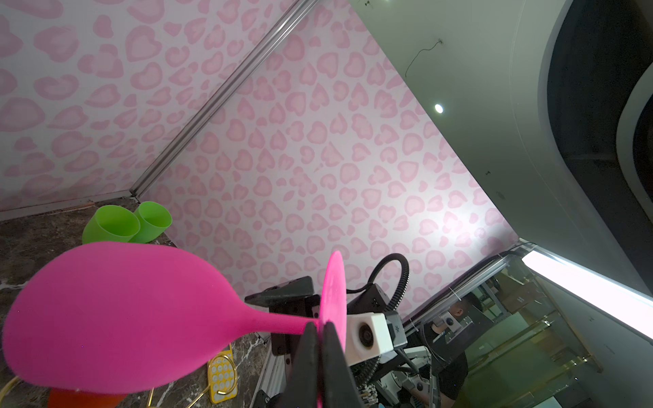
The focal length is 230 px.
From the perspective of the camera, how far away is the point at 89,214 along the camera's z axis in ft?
2.071

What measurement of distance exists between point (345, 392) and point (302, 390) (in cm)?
1.1

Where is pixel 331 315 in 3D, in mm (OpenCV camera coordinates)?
(7, 51, 113)

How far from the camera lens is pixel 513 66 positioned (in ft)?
5.598

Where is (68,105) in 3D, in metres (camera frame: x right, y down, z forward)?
(-0.479, -0.177, 0.438)

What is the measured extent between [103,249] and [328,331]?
123 mm

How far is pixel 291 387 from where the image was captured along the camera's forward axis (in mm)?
62

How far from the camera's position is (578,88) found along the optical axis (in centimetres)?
173.1

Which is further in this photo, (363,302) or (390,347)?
(363,302)

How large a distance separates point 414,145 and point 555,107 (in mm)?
1948

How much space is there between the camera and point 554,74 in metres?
1.670

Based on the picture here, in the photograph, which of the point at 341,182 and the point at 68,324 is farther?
the point at 341,182

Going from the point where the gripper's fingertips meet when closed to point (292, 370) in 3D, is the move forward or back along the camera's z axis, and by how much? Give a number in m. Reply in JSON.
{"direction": "back", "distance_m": 0.026}

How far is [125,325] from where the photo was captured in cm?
10.5

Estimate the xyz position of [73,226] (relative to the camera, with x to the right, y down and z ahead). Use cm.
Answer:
(-62.2, 5.3, 58.0)

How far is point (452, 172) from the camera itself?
2.590 feet

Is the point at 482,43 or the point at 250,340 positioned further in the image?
the point at 482,43

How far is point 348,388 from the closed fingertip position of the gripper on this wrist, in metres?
0.035

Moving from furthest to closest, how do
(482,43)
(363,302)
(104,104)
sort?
(482,43) > (104,104) > (363,302)

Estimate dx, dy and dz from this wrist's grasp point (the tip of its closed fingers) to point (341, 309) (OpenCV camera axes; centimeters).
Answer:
(1.5, 0.8, 4.3)

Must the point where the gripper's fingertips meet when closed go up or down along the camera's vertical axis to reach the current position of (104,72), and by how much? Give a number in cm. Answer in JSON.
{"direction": "up", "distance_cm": 28.8}

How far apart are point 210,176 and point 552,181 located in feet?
9.423

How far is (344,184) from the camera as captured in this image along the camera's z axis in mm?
818

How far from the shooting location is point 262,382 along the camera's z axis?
74.2 cm

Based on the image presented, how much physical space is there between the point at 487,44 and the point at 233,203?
2.185 metres

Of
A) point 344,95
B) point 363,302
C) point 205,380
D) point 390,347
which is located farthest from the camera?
point 344,95

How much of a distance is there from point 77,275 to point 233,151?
29.72 inches
